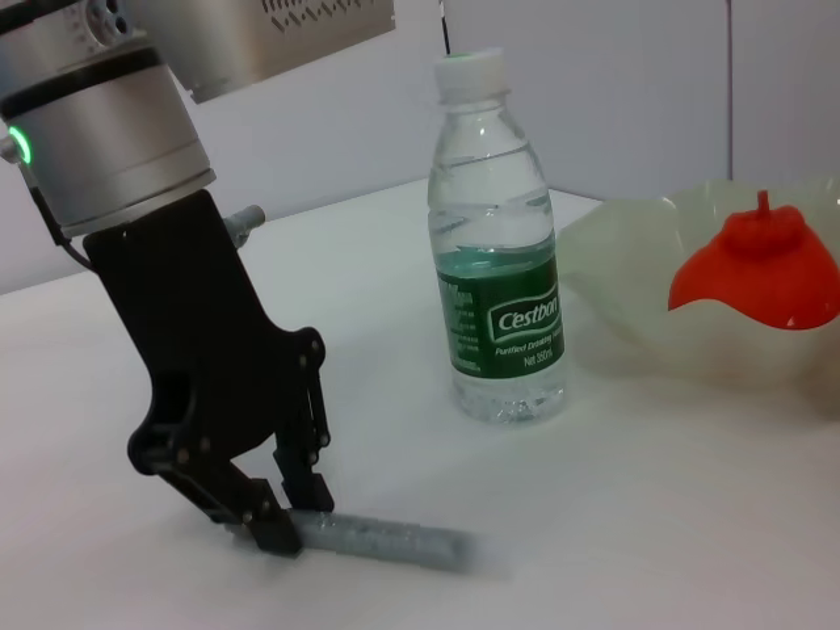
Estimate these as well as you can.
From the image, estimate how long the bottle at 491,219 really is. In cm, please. 18.1 cm
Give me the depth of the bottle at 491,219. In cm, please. 36.5 cm
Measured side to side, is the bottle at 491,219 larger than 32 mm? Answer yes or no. yes
